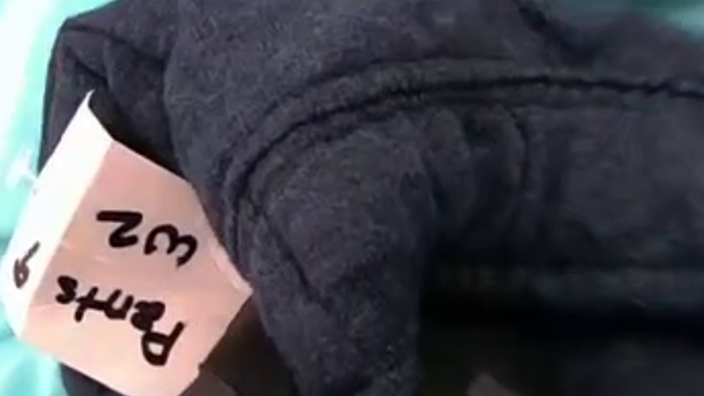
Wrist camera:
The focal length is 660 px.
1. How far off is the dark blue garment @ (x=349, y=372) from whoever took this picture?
2.9 inches
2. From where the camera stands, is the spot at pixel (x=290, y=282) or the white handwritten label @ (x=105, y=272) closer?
The spot at pixel (x=290, y=282)
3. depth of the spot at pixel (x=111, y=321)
4.0 inches
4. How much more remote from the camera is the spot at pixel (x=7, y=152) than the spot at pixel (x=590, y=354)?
2.0 inches
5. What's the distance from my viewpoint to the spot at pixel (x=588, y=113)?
3.9 inches
